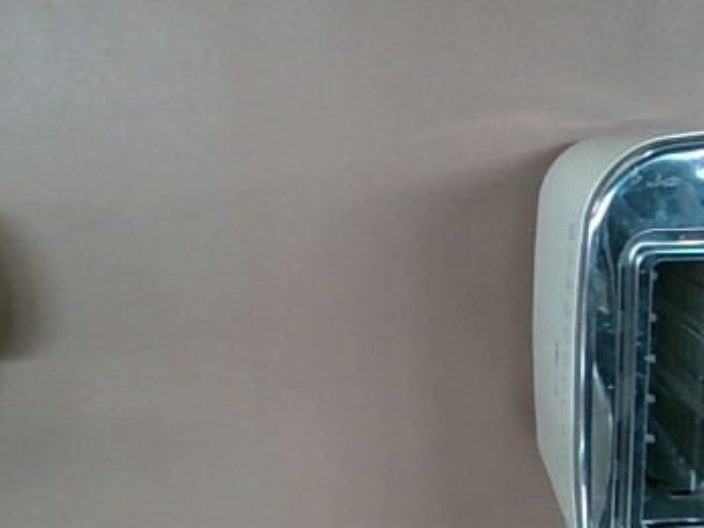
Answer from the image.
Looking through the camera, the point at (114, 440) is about 57.9 cm away.
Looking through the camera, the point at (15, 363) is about 57.6 cm away.
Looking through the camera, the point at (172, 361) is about 56.6 cm away.
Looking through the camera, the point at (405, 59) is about 52.0 cm away.
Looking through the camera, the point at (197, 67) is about 53.3 cm away.
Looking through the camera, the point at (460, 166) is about 52.7 cm away.
